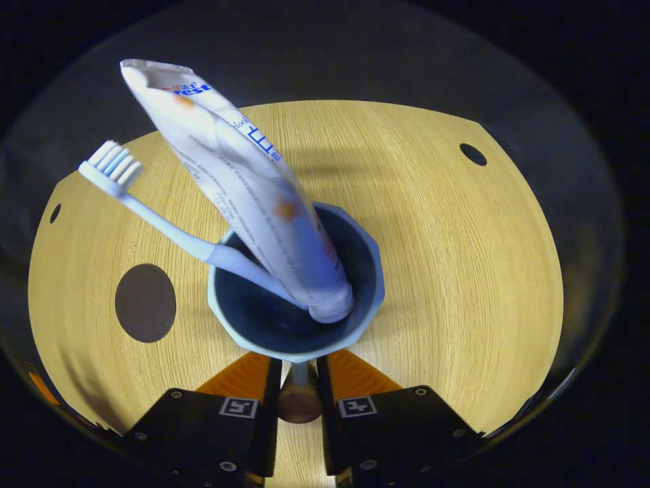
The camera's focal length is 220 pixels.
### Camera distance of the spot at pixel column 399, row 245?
0.209 m

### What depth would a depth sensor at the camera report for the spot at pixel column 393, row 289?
0.196 m

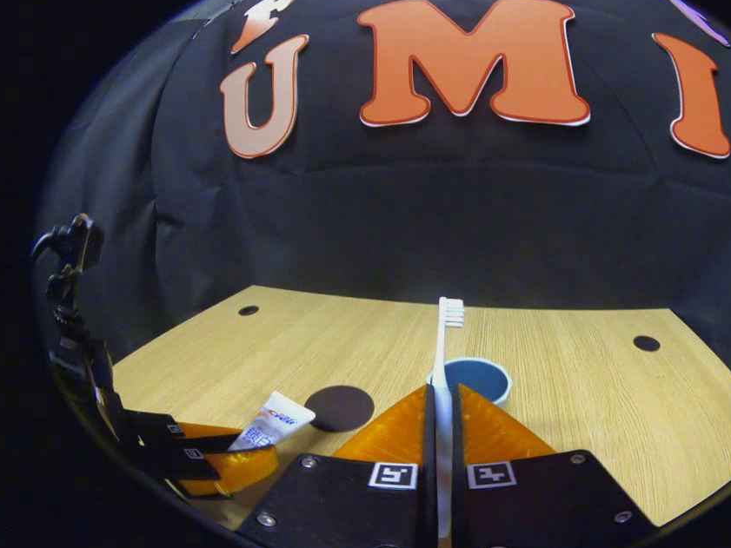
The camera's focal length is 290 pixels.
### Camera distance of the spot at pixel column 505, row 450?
0.071 m

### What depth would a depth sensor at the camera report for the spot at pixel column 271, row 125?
0.487 m

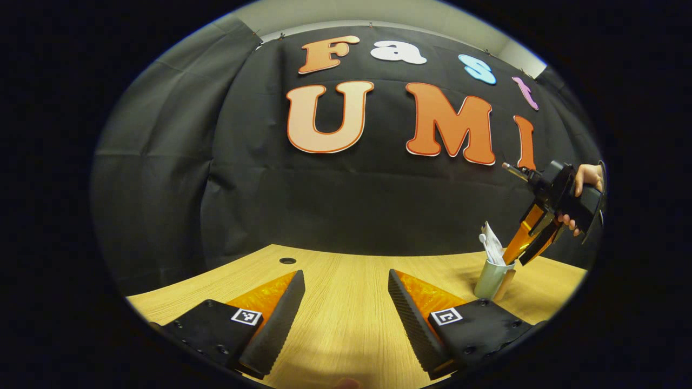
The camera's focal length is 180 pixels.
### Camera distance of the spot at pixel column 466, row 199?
0.512 m

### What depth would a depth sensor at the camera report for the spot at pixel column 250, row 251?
0.565 m

